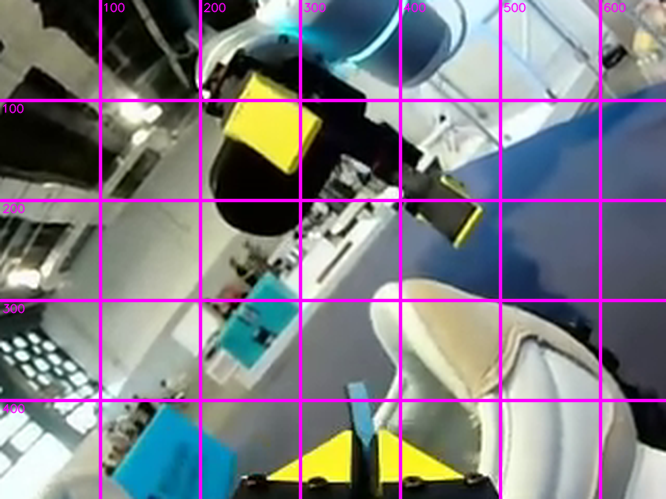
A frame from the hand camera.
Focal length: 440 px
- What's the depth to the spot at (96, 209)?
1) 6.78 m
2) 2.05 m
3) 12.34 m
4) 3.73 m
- 1)
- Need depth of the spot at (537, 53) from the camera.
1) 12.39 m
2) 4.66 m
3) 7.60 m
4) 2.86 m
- 4)
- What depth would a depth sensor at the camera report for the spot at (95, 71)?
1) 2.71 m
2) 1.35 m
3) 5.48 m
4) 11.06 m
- 3)
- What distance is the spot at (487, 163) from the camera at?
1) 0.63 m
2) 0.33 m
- 1)
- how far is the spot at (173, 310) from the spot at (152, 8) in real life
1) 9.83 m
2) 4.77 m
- 2)
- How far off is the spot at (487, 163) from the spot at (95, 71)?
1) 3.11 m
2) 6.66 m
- 2)
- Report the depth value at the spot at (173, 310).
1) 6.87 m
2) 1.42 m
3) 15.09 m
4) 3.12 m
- 1)
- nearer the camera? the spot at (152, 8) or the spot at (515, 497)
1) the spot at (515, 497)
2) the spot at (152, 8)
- 1)
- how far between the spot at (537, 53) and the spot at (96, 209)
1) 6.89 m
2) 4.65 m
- 1)
